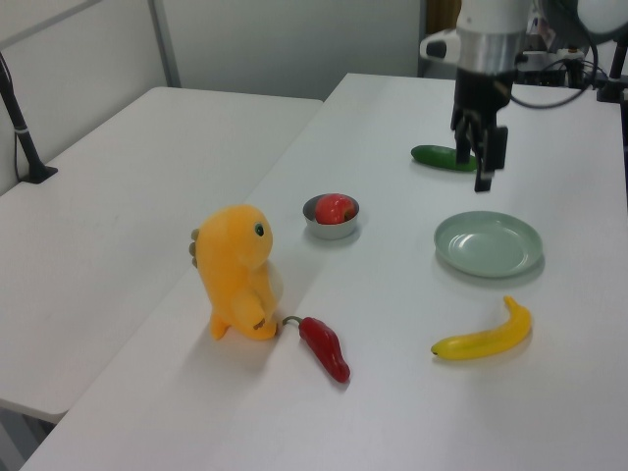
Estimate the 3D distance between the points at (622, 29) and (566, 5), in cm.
7.3
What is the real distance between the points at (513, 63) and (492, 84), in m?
0.04
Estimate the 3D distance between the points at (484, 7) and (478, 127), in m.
0.16
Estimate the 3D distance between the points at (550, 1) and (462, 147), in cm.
28.8
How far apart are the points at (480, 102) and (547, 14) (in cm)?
13.9
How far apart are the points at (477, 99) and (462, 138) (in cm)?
12.2
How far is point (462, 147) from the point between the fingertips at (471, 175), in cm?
5.0
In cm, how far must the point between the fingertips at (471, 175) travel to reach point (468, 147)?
5.0
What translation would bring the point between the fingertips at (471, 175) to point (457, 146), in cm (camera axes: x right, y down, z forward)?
-1.6, -4.6, 2.0
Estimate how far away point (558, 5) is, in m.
0.65
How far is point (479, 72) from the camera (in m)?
0.78
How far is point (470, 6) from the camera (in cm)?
73.9
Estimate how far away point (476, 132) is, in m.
0.83
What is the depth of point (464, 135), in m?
0.91
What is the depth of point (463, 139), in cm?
91.1
